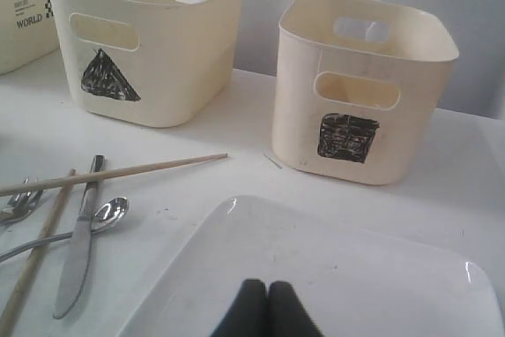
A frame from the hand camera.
Is the large white squarish plate at (382, 283) positioned less than 400 mm from the arm's fingertips? Answer yes or no. Yes.
